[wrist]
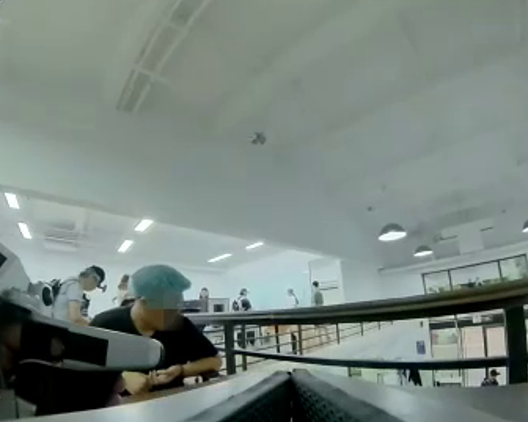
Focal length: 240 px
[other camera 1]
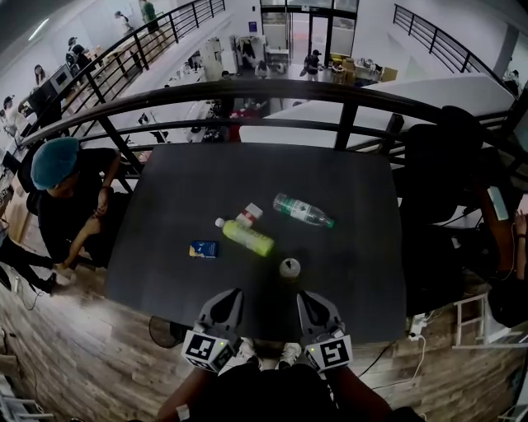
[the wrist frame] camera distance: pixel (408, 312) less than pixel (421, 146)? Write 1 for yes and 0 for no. 1
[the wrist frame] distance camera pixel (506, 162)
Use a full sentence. The picture puts pixel (506, 162) at a depth of 10.9 ft.
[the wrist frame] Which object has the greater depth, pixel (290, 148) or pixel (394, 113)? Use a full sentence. Between pixel (290, 148) and pixel (394, 113), the greater distance from the camera belongs to pixel (290, 148).
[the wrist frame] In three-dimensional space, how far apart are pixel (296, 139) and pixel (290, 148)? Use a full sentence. As the crow flies, pixel (296, 139) to pixel (290, 148) is 0.8 ft.
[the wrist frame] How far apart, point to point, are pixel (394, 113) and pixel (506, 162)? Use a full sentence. Pixel (394, 113) and pixel (506, 162) sit about 9.1 ft from each other.
